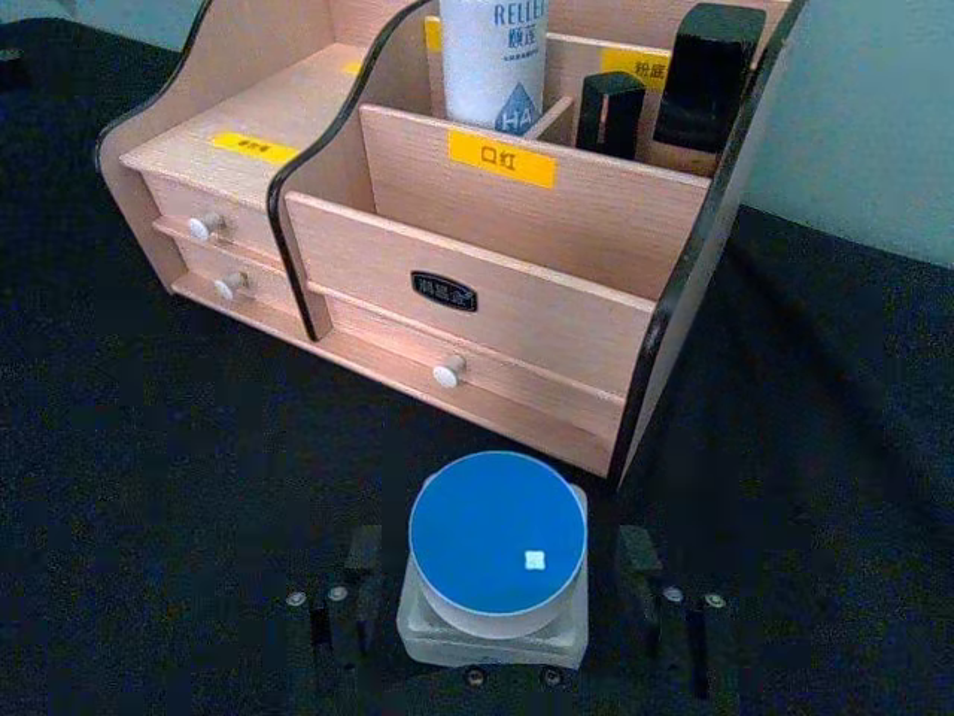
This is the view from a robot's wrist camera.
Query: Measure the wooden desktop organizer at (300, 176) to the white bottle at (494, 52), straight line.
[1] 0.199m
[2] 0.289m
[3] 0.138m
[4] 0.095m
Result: [4]
